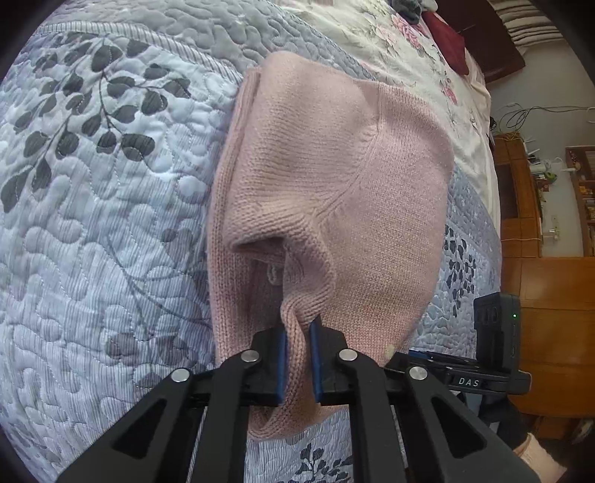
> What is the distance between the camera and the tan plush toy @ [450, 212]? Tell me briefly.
I can't answer that: there isn't a tan plush toy in the photo.
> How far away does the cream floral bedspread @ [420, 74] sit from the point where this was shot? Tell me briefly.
About 36.8 cm.
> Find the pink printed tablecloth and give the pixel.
There isn't a pink printed tablecloth in this view.
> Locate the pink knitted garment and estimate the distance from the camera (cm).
[334, 178], 13.8 cm
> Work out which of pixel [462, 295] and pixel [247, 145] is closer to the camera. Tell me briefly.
Pixel [247, 145] is closer to the camera.
